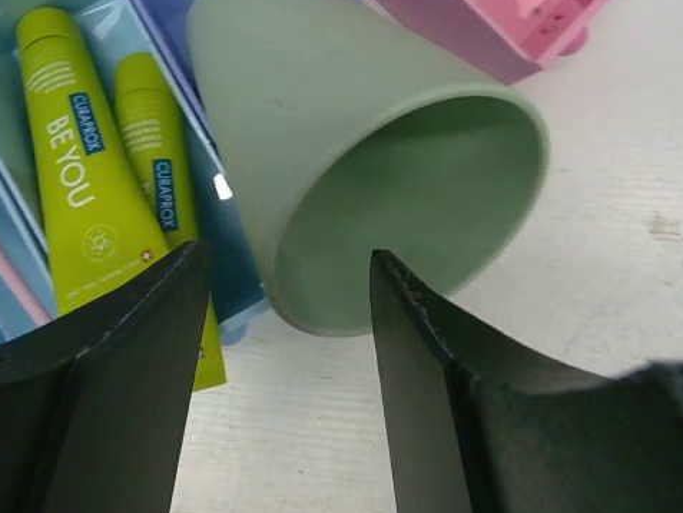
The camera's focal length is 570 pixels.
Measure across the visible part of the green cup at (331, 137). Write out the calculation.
Real size: about 7.1 cm
Edge pixels: (227, 173), (492, 82)
Size in the image = sqrt((492 - 227)^2 + (173 - 82)^2) = 280 px
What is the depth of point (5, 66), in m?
0.245
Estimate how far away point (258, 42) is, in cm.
16.4
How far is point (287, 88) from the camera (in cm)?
14.2
